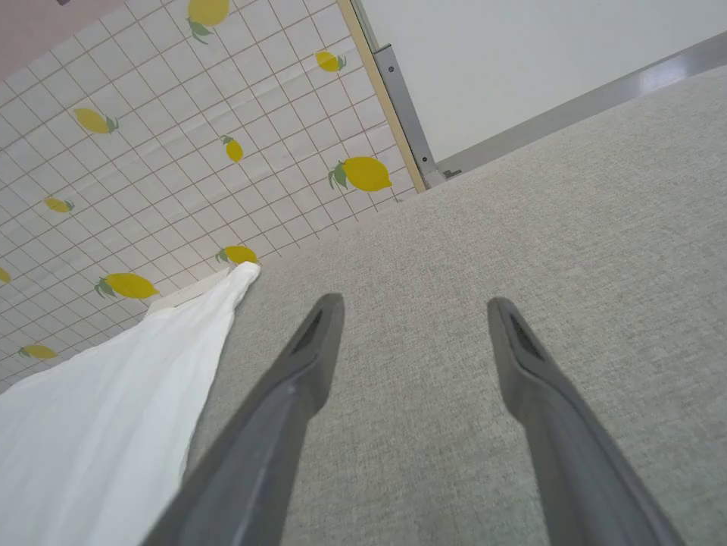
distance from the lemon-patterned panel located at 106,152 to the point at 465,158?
approximately 77.0 cm
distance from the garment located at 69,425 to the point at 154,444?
approximately 10.4 cm
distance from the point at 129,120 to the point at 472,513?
approximately 79.9 cm
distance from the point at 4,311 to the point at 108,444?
approximately 97.6 cm
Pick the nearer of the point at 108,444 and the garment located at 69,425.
the point at 108,444
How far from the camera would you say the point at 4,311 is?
approximately 90.3 cm
